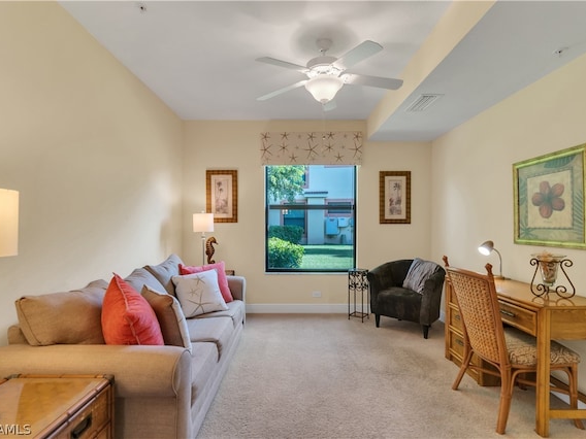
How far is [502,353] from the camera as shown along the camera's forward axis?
217 cm

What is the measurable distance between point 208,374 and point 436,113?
134 inches

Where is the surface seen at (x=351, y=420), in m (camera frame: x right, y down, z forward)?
(0.39, 1.37, 2.19)

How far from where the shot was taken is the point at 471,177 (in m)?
3.81

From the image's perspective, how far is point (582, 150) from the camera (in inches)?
91.7

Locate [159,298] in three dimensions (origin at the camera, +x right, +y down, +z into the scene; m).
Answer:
(-0.88, 0.52, 2.09)

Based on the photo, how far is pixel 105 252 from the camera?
9.16 ft

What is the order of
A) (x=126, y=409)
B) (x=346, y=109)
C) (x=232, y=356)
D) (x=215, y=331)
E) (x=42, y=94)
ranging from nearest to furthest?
(x=126, y=409)
(x=42, y=94)
(x=215, y=331)
(x=232, y=356)
(x=346, y=109)

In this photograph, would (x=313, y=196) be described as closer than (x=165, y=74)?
No

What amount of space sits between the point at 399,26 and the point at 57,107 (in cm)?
260

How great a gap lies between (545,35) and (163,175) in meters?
3.88

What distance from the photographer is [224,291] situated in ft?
11.7

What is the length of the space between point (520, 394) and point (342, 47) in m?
3.20

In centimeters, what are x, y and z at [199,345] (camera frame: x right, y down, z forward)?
(-68, 92, 234)

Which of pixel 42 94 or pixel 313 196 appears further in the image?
pixel 313 196

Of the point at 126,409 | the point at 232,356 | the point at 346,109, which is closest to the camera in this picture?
the point at 126,409

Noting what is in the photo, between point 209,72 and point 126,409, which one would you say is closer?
point 126,409

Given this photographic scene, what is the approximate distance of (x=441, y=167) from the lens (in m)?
4.61

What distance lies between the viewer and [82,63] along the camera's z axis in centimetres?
248

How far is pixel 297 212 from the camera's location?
5.10 meters

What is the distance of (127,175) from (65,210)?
96 centimetres

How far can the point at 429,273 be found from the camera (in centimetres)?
399

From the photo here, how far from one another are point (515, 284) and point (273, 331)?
2.58 meters
